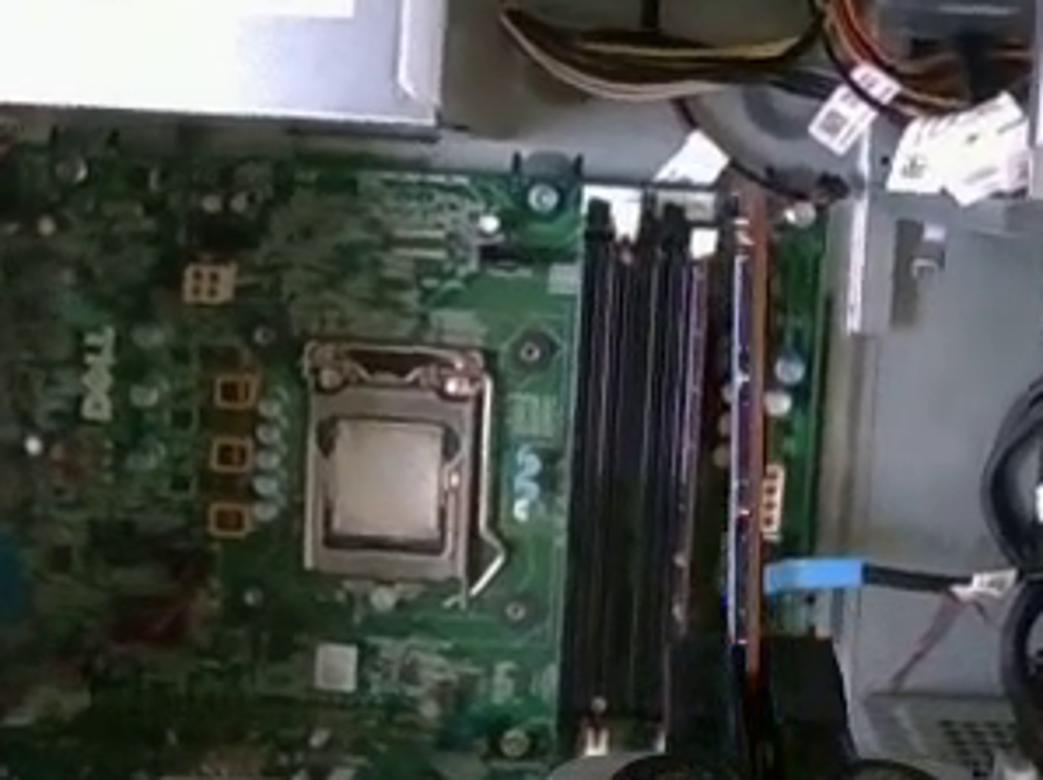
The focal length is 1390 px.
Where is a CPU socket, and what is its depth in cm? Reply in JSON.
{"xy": [400, 410], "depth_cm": 38.9}
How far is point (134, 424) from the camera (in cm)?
39.2
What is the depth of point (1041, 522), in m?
0.401
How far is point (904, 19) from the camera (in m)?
0.347
